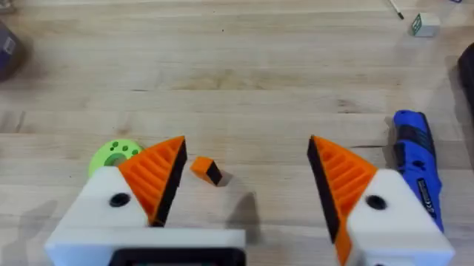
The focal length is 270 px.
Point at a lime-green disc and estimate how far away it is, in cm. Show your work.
Position in the image: (114, 154)
Edges: (89, 164), (136, 142)
Size in pixels = √((136 − 89)² + (164 − 142)²) = 52 px
Physical size ≈ 8.1 cm
Distance from the camera = focal length × physical size / size in pixels = 270 × 8.1 / 52 = 42.1 cm
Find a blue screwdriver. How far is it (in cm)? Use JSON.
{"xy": [417, 166], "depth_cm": 37.6}
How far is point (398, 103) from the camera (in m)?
0.450
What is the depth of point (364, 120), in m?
0.443
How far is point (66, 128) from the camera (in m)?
0.484
